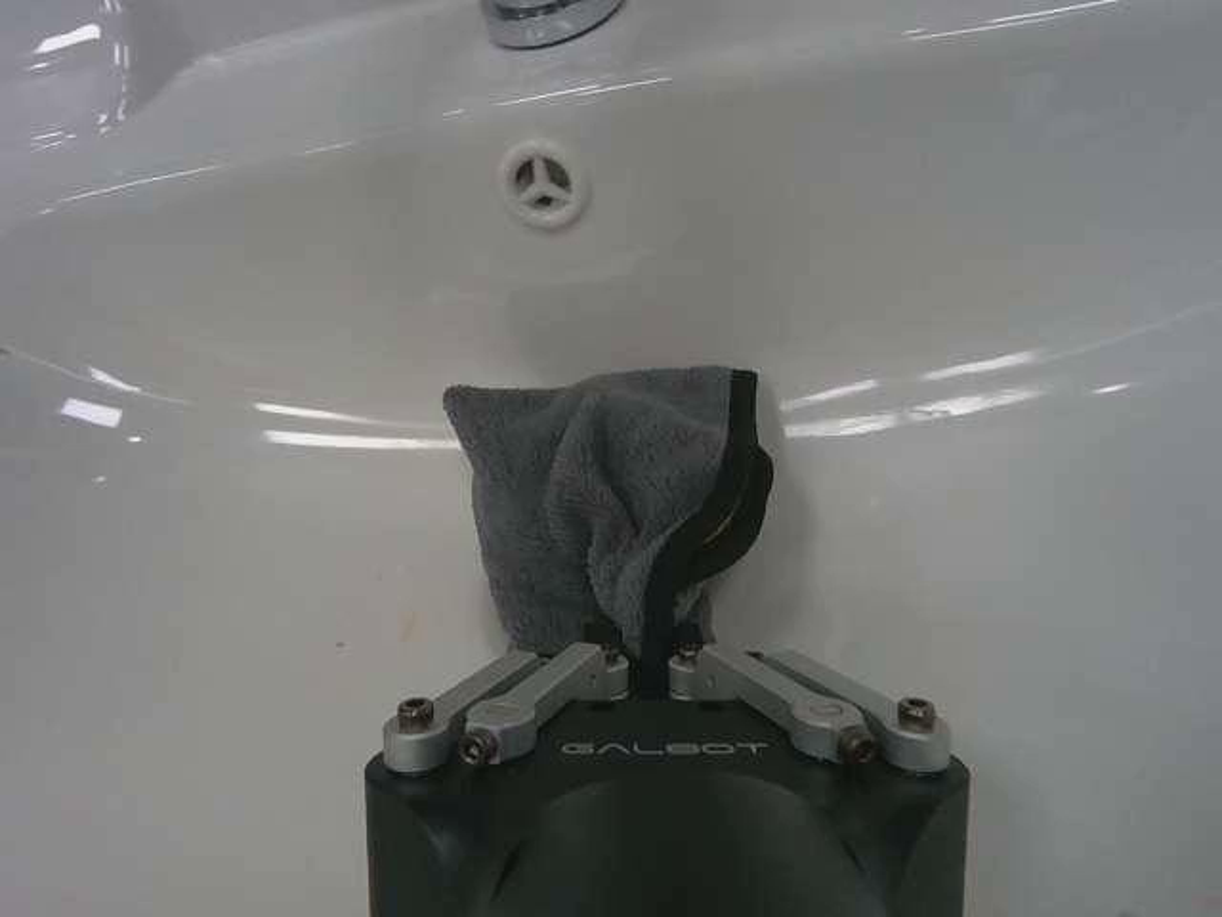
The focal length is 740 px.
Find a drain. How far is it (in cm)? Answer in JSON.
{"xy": [545, 190], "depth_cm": 21.6}
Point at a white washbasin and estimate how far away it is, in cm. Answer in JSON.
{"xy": [930, 211], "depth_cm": 19.9}
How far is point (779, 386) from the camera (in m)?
0.234
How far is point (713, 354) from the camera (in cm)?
23.7
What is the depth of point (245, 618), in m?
0.270
